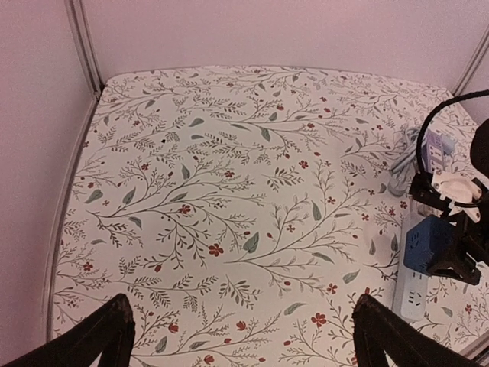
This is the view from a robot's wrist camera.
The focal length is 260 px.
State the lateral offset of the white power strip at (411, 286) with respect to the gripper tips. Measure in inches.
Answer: right: 9.2
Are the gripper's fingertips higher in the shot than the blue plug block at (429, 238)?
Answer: no
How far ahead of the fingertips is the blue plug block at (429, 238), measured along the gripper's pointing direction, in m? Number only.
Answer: 0.151
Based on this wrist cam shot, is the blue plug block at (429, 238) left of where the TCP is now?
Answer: no
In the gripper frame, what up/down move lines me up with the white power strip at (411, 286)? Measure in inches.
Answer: down: 6.6
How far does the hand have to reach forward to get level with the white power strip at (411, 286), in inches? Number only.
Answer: 5.4
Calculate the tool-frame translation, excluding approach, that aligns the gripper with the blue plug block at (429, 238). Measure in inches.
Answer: right: 9.4, down: 3.7
